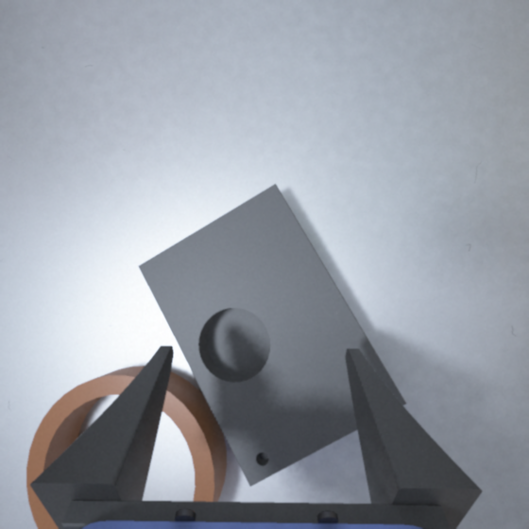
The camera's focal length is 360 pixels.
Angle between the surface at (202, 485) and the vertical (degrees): 90°
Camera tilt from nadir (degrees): 9°
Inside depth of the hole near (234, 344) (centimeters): 1.4 centimeters
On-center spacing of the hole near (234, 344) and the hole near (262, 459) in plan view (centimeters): 5.4 centimeters
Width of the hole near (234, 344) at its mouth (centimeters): 3.6 centimeters
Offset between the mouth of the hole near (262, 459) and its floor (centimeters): 0.7 centimeters
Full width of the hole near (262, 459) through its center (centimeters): 0.6 centimeters
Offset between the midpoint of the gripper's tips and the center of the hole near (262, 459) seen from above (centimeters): 5.4 centimeters
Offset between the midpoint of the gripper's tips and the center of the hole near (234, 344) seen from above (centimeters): 1.7 centimeters
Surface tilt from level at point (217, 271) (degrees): 0°
